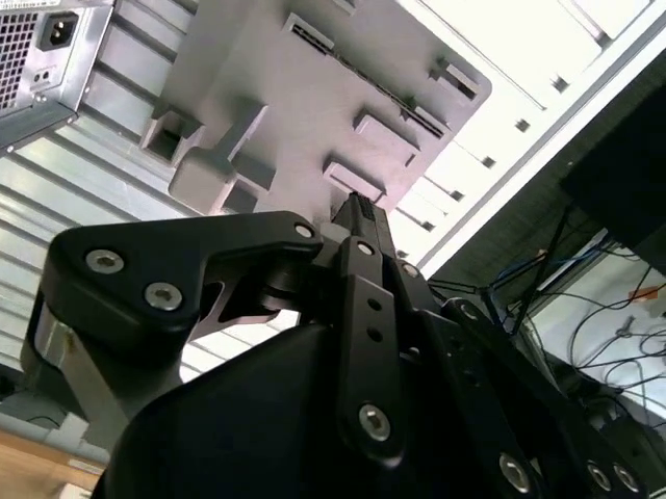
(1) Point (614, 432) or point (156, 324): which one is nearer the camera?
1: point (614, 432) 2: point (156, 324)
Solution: 2
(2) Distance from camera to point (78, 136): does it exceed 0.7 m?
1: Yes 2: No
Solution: 2
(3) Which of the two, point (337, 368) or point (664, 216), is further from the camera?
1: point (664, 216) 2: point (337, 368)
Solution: 1
